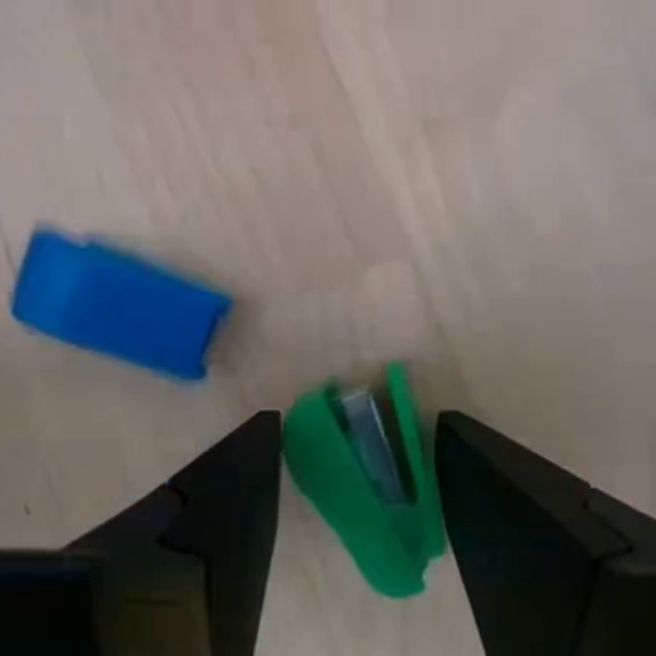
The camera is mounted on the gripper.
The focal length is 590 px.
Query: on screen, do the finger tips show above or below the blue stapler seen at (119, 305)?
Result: Below
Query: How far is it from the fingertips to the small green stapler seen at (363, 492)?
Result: 1.0 cm
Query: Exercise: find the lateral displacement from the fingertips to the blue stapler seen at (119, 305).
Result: Left by 4.4 cm
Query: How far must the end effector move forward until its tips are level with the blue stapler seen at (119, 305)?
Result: 0.9 cm
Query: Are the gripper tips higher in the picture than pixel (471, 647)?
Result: Yes
